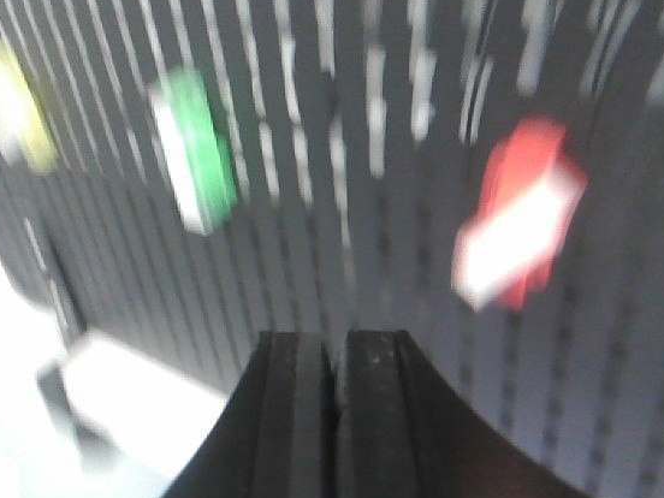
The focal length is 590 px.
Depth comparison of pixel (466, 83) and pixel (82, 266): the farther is pixel (82, 266).
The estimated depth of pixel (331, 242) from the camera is 234 mm.
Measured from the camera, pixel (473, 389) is 237 mm away.
